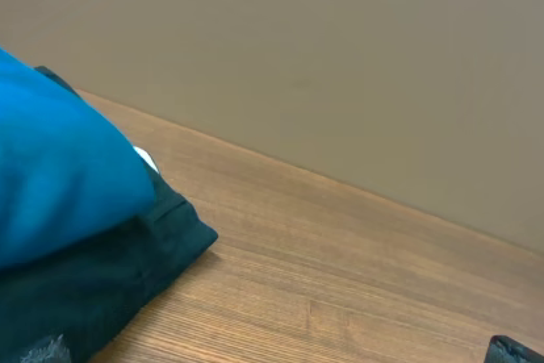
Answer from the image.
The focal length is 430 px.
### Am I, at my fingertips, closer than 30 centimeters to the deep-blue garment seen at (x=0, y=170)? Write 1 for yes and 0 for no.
1

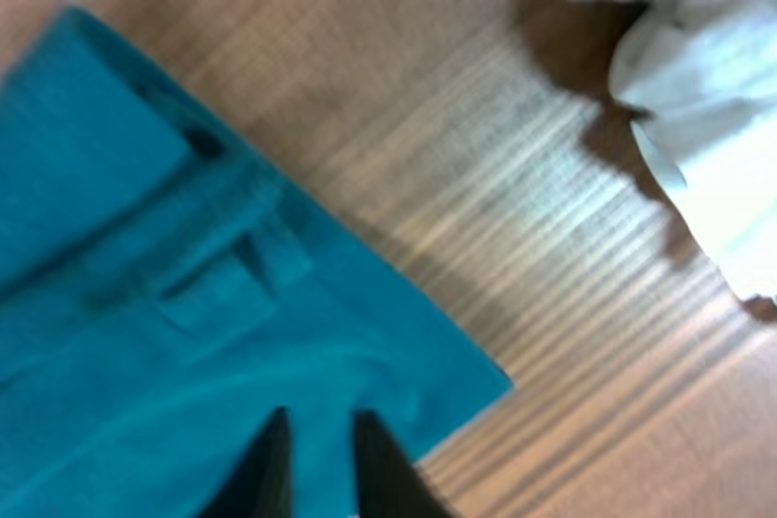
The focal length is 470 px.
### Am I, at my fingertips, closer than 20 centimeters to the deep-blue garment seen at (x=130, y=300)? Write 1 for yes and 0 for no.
1

